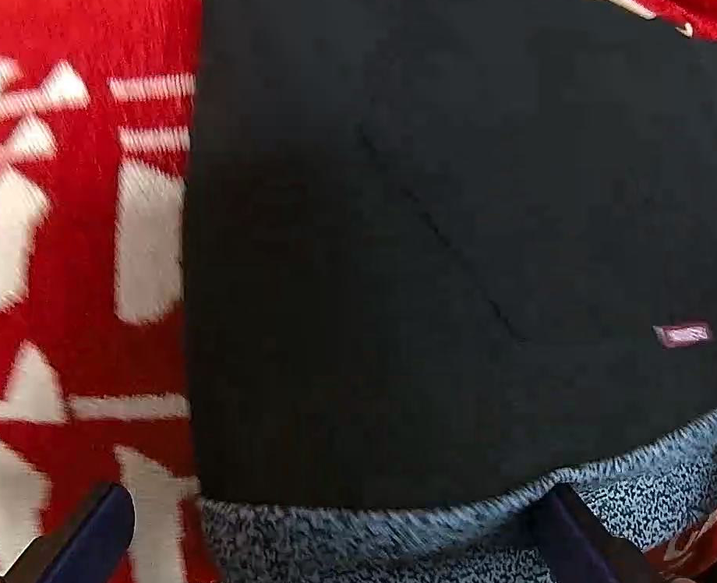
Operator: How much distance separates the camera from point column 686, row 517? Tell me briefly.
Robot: It's about 0.120 m away.
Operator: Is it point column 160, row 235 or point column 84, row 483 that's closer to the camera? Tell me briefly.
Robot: Point column 84, row 483 is closest.
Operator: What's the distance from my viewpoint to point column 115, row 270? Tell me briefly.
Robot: I'd say 0.130 m.
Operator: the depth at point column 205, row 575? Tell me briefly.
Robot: Looks like 0.118 m.
